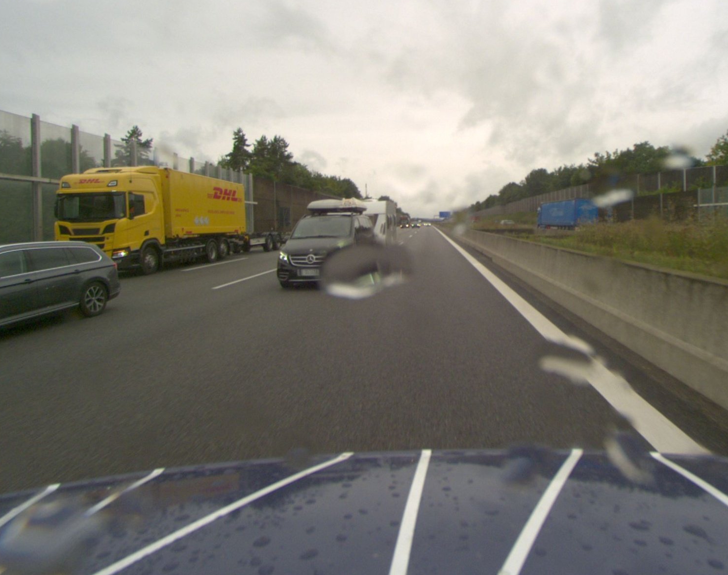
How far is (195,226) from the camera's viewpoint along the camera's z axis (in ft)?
66.1

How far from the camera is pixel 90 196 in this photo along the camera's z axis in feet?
52.6

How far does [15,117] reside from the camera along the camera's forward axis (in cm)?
1862

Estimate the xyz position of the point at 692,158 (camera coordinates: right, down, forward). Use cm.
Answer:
(5049, -1944, 5999)

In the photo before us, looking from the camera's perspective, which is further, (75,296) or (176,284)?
(176,284)

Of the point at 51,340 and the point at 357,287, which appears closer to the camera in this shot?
the point at 51,340

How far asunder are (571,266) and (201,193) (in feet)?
57.6

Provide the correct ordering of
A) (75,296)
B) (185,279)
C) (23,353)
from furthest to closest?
1. (185,279)
2. (75,296)
3. (23,353)

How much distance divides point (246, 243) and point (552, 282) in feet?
67.3

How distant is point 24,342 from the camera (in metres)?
8.21

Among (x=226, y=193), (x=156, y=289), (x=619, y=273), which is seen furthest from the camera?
(x=226, y=193)

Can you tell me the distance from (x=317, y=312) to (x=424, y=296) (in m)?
2.46

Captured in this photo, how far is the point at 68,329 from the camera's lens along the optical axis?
353 inches

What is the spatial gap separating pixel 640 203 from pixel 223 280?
46535 mm

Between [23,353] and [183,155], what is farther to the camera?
[183,155]

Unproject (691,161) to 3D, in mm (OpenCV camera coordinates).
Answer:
(50349, -18920, 59995)

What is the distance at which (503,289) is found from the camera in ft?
33.2

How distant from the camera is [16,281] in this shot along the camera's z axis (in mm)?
8050

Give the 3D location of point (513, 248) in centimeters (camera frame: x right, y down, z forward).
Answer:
(432, -110, 1223)

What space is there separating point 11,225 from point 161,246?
27705 mm

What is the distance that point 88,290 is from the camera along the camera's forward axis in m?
8.97

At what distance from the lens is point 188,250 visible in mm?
19717

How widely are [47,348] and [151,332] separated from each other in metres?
1.32
